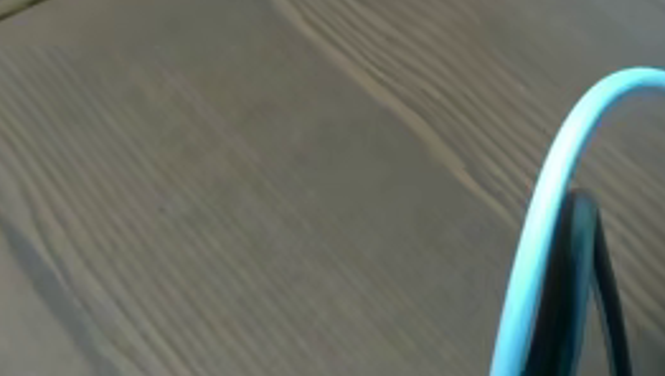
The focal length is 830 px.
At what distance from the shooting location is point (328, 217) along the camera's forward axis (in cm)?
42.4

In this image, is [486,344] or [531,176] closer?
[486,344]

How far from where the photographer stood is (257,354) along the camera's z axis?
1.257ft

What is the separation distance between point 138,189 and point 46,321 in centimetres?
7.8

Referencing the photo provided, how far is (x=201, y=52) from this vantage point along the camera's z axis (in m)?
0.496

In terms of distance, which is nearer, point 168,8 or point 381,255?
point 381,255

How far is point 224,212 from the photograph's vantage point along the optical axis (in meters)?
0.429

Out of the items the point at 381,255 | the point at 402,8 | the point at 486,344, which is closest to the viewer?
the point at 486,344

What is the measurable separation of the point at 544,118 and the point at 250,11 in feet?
0.624

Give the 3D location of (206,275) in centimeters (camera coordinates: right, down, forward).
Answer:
(-5.7, 4.1, 40.9)

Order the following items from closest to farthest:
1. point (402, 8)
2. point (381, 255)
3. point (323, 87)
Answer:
point (381, 255) → point (323, 87) → point (402, 8)

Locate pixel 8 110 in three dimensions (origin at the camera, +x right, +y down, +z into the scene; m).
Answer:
(-0.168, -0.041, 0.476)

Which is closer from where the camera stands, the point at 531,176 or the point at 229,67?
the point at 531,176

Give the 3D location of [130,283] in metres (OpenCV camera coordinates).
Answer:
(-0.092, 0.044, 0.409)

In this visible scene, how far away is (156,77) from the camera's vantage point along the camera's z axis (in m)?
0.485

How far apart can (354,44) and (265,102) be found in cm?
6.6

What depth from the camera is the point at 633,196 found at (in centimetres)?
42.0

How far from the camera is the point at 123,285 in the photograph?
0.408 metres

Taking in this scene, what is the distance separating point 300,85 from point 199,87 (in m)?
0.056

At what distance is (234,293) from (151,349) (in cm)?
4.3

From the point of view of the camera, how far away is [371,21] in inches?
19.86

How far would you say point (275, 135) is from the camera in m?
0.456

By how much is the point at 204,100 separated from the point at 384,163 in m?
0.108
